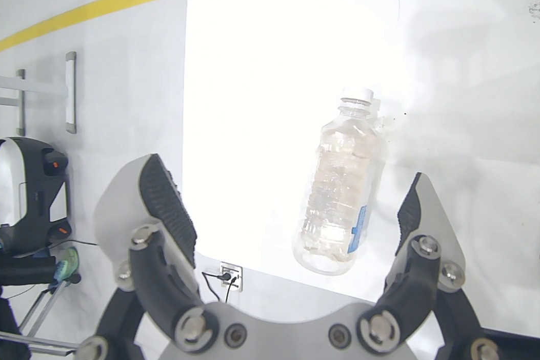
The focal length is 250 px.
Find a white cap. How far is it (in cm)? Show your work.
Location: (357, 93)
Opposite edges: (342, 91), (373, 98)
Apparent size = √((373 − 342)² + (98 − 91)²) = 32 px
Real size ≈ 3.5 cm
Depth = focal length × real size ÷ apparent size = 250 × 3.5 ÷ 32 = 27.3 cm
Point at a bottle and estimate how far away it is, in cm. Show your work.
Location: (332, 227)
Opposite edges: (320, 273), (365, 88)
Apparent size = √((365 − 320)² + (273 − 88)²) = 190 px
Real size ≈ 21.5 cm
Depth = focal length × real size ÷ apparent size = 250 × 21.5 ÷ 190 = 28.3 cm
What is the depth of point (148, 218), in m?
0.097
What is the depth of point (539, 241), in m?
0.215
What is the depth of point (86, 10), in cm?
132.6
